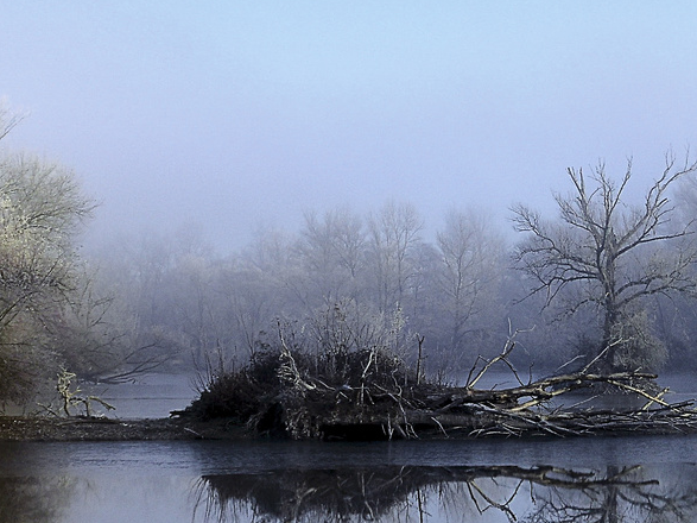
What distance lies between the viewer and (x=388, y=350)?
21.5 metres

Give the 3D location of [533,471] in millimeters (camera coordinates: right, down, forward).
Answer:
(2219, 2474, 16458)

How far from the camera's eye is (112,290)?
4219 cm

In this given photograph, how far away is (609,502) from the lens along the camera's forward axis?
13047 millimetres

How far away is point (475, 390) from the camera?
21.3 m

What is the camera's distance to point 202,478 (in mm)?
15991

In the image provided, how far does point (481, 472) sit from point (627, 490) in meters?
2.75

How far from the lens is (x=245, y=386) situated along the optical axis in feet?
73.5

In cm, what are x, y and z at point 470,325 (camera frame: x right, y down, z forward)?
(576, 293, 6430)

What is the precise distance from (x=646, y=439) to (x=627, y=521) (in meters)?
9.41

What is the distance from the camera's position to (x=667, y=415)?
22.1 meters

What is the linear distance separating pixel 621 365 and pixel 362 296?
24.9 meters

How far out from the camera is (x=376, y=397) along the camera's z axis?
2059 cm

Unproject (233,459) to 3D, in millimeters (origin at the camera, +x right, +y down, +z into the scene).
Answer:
(-1420, 2525, 18182)

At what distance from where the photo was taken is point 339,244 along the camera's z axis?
2799 inches
